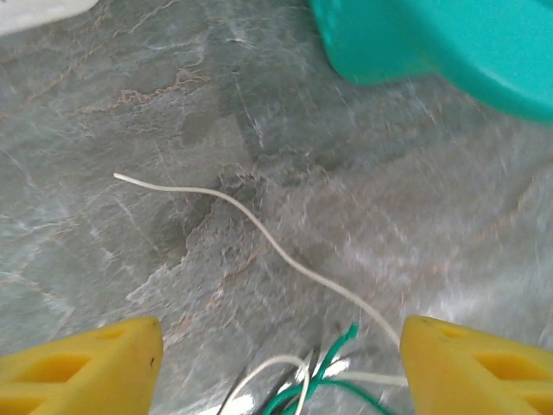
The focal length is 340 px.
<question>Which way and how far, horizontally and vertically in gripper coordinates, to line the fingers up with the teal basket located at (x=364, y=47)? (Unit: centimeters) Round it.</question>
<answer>To line the gripper up with the teal basket located at (x=364, y=47) in its own frame, it should move 3 centimeters right and 7 centimeters up.</answer>
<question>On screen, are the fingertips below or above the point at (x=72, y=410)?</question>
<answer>The fingertips appear above the point at (x=72, y=410) in the camera image.</answer>
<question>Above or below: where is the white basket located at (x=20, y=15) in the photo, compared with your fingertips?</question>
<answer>In the photo, the white basket located at (x=20, y=15) is above the fingertips.</answer>
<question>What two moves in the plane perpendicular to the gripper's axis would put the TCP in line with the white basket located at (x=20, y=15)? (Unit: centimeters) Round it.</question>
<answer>In the tool frame, pointing the fingers straight at the white basket located at (x=20, y=15) calls for a shift of 9 centimeters left and 8 centimeters up.</answer>
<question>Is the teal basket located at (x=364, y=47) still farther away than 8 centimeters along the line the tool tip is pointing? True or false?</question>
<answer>false</answer>
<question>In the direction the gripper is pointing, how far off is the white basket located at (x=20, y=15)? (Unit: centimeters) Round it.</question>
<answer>6 centimeters forward.</answer>
